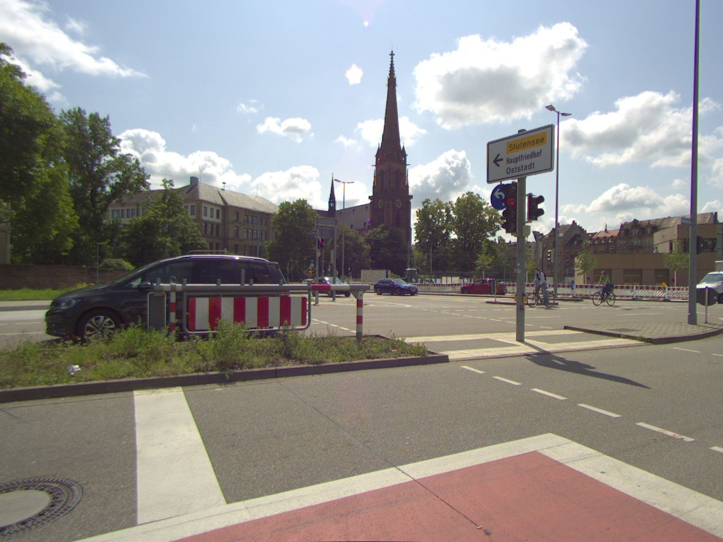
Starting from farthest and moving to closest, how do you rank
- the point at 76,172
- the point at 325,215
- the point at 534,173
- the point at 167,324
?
the point at 76,172 → the point at 325,215 → the point at 534,173 → the point at 167,324

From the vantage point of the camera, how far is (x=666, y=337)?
34.7 ft

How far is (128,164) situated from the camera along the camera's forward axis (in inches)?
2371

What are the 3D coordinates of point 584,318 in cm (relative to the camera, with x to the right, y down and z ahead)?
(736, 151, 1457)

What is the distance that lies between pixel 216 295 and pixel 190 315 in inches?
19.7

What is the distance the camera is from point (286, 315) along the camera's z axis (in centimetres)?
796

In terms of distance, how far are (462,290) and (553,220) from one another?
30.2 feet

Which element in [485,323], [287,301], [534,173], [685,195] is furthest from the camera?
[685,195]

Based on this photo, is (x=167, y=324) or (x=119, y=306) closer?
(x=167, y=324)

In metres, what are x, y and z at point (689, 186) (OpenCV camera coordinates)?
(10.45, -2.58, 14.00)

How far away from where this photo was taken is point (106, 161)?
57.4 metres

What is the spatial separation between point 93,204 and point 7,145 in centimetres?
4561

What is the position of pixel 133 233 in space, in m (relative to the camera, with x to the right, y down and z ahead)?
(-29.63, -4.66, 58.37)

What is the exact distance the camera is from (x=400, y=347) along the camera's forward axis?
774 cm

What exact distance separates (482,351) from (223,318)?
4610 millimetres

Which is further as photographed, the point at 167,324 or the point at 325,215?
the point at 325,215

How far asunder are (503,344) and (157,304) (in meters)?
6.42

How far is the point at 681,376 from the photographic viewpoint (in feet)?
21.5

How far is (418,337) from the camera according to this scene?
30.5 feet

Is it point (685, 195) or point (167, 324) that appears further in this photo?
point (685, 195)

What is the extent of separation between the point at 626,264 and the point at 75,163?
66.6m

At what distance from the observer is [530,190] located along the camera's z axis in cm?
989

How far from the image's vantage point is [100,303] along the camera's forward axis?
791 centimetres
